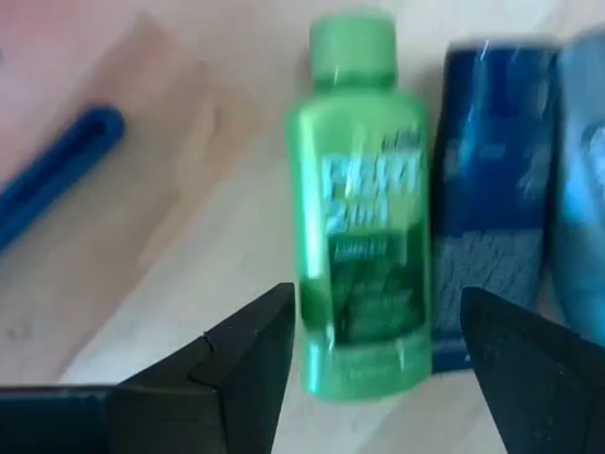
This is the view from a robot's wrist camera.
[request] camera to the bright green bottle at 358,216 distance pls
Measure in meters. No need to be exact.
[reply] around 0.10 meters
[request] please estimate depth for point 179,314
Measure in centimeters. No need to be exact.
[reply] around 13 centimeters
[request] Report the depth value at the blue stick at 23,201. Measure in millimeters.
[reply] around 110 millimeters
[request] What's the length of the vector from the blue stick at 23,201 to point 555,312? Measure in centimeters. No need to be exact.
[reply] around 16 centimeters
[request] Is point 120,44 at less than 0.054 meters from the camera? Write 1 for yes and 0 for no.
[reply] 0
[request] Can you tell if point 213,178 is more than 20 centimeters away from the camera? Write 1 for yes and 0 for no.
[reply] 0
